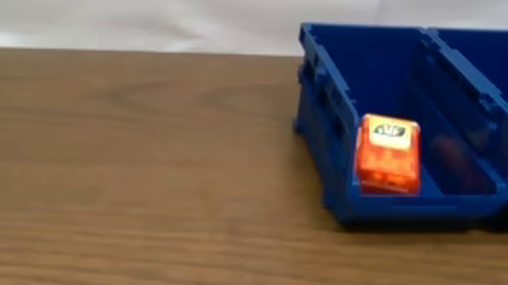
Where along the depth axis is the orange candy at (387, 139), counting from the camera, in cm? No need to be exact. 39 cm
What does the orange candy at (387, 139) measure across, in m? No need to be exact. 0.04 m
